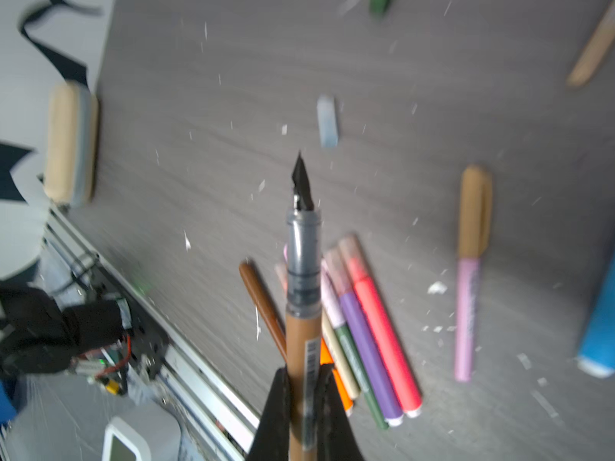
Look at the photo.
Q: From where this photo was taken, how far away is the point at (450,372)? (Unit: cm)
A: Roughly 18.9 centimetres.
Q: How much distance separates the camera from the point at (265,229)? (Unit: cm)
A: Its depth is about 26.9 centimetres.
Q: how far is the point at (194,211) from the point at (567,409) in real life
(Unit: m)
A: My estimate is 0.362 metres.
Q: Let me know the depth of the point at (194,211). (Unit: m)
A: Looks like 0.319 metres.
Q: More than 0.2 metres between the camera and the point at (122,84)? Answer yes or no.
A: Yes
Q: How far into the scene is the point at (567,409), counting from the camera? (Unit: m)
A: Roughly 0.161 metres.
